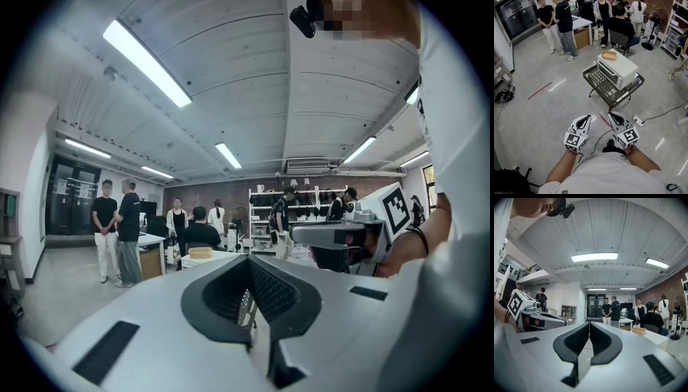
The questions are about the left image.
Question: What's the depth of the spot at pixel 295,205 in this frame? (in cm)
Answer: ~324 cm

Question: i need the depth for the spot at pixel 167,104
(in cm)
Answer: ~141 cm

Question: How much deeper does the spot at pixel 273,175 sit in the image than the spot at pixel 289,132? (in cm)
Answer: ~205 cm

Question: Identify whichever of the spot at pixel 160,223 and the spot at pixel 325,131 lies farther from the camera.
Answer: The spot at pixel 160,223

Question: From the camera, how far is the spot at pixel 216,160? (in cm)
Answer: ~358 cm

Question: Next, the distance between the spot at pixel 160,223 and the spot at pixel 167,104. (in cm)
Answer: ~281 cm

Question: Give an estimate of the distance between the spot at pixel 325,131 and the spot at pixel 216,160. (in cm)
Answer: ~308 cm

